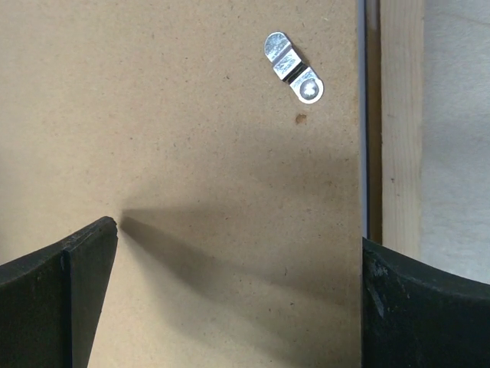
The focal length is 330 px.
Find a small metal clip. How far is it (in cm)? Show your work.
Location: (295, 73)
Opposite edges: (267, 37), (317, 100)
Apparent span = √((317 − 267)² + (100 − 37)²) = 80 px
True span ≈ 2.5 cm
Depth = focal length × true span / apparent span = 330 × 2.5 / 80 = 10.3 cm
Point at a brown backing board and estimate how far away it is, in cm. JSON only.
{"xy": [126, 116], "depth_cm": 14.4}
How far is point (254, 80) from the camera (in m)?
0.107
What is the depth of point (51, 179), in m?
0.187
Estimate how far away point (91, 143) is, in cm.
16.0
